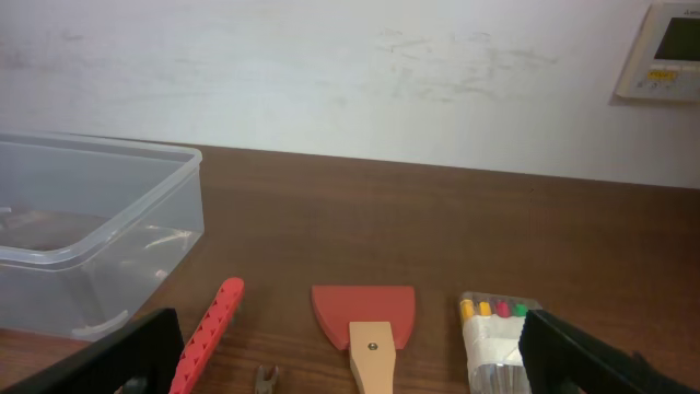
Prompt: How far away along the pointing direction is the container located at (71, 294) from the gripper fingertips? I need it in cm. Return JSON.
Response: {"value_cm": 12.3}

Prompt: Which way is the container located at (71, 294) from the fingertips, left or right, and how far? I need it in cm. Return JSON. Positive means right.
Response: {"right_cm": -19.4}

